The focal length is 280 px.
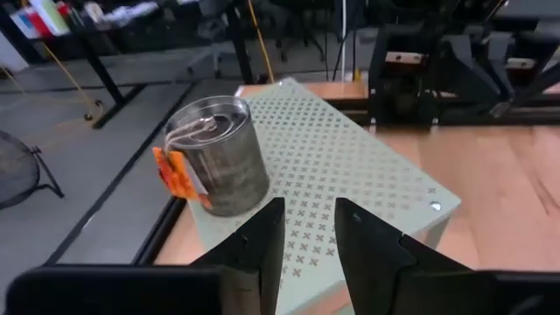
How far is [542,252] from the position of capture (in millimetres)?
330

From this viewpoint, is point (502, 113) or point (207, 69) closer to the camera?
point (502, 113)

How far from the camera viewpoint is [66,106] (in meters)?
2.938

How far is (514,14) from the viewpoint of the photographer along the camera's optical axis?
0.970ft

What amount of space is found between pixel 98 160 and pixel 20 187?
467 millimetres

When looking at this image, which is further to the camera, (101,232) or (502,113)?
(101,232)

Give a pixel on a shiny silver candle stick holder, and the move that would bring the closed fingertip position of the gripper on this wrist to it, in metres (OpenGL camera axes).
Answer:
(219, 157), offset (-0.061, 0.021, -0.120)

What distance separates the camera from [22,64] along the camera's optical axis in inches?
154.74

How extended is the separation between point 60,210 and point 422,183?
7.149ft

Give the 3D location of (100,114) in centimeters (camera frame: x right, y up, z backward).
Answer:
(-172.5, 44.2, -265.7)

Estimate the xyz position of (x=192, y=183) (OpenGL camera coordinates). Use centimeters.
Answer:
(-7.7, -1.9, -24.2)

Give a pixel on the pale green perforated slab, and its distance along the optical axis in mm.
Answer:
(351,166), 298 mm

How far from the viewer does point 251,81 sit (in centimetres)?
235.1

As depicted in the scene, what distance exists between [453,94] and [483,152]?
0.218 meters

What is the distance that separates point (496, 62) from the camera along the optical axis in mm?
272

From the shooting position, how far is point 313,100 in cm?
40.6

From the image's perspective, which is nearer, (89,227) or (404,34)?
(404,34)

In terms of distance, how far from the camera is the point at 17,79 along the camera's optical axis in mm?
3855

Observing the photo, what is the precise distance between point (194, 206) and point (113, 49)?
4238mm
